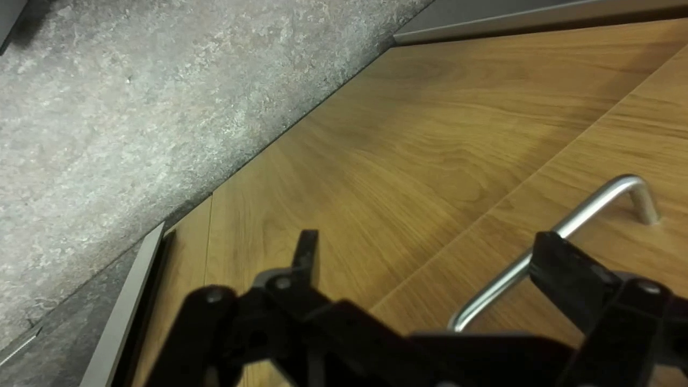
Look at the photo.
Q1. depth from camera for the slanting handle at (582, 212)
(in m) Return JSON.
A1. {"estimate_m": 0.173}

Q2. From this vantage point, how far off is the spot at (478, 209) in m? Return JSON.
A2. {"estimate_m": 0.264}

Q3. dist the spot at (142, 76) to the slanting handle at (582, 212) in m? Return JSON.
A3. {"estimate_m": 0.804}

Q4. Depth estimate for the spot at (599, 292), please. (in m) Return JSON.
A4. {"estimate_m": 0.115}

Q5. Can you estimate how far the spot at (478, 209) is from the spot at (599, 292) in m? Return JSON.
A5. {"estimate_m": 0.151}

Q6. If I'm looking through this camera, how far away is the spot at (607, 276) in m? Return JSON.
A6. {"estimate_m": 0.119}

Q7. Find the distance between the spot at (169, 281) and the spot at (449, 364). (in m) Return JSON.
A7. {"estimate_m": 0.499}

